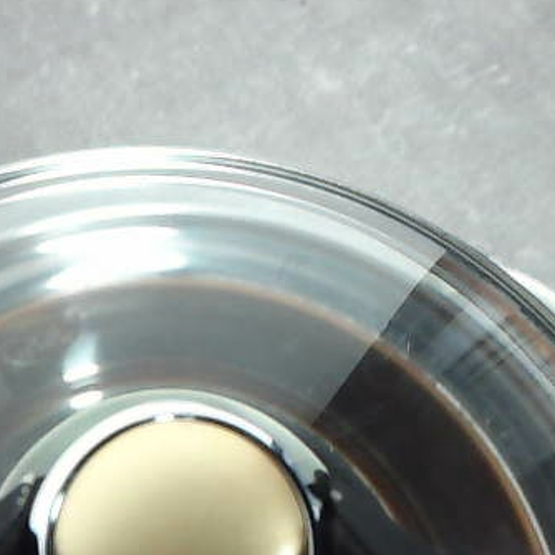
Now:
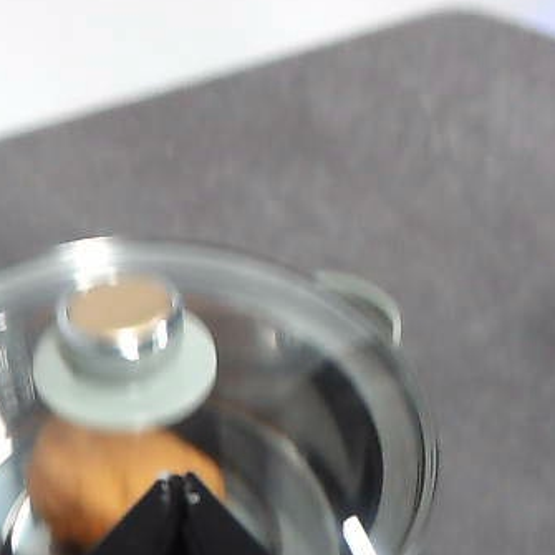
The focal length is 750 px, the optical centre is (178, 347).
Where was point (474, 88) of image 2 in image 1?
out of view
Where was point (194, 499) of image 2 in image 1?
on the gripper
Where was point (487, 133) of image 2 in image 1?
out of view
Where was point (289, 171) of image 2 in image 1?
out of view
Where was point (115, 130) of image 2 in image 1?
out of view
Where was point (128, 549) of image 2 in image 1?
on the gripper
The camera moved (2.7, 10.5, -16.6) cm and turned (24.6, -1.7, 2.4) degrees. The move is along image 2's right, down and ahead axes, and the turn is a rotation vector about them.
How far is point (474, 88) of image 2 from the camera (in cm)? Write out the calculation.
Match in image 1: out of view, so can't triangulate
Estimated depth ≈ 84.4 cm
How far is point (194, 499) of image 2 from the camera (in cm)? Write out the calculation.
Match in image 1: it moves with the camera, so can't triangulate
Estimated depth ≈ 11.8 cm
